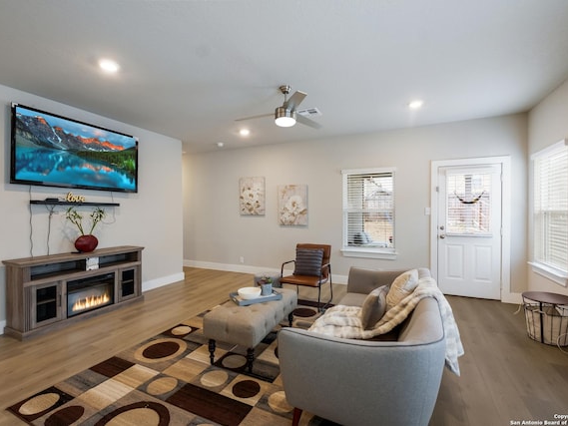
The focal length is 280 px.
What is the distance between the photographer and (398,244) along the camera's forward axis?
4882 mm

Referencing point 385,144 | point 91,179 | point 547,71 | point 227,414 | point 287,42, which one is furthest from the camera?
point 385,144

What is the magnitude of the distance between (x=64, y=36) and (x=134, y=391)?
2.86m

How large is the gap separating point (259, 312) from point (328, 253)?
2255mm

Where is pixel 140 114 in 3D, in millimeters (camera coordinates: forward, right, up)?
(4005, -2099, 1440)

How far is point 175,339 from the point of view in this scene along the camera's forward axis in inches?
115

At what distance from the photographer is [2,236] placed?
305 cm

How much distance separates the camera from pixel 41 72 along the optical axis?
2785 mm

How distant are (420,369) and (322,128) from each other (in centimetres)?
406

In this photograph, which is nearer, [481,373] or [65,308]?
[481,373]

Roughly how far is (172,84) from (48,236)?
2.50 meters

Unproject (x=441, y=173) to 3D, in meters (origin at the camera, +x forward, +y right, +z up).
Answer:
(4.60, 2.56, 0.65)

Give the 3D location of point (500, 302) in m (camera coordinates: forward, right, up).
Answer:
(4.24, 3.21, -1.34)

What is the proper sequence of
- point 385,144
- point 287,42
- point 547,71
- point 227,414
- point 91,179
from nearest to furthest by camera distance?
point 227,414
point 287,42
point 547,71
point 91,179
point 385,144

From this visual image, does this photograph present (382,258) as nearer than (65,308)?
No

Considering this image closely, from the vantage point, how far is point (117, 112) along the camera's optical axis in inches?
154

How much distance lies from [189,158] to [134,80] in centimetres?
378

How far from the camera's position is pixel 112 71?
2778 mm

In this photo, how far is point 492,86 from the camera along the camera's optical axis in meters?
3.24

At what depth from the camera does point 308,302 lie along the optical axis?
4176mm

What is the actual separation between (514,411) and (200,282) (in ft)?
15.0

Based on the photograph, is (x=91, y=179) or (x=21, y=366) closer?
(x=21, y=366)

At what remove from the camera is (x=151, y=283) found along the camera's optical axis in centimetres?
483
